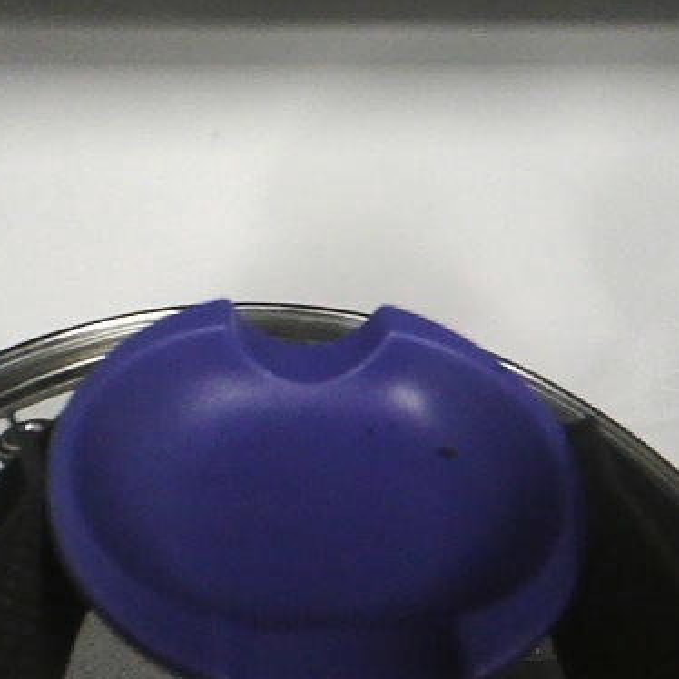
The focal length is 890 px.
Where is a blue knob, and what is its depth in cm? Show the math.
Location: (345, 516)
Edge pixels: (51, 497), (580, 497)
Size in the image = 580 - 51 = 529 px
Real size ~ 6.0 cm
Depth = focal length * real size / size in the image = 890 * 6.0 / 529 = 10.1 cm
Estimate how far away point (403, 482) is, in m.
0.111
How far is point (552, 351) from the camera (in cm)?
47.9
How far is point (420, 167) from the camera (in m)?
0.418
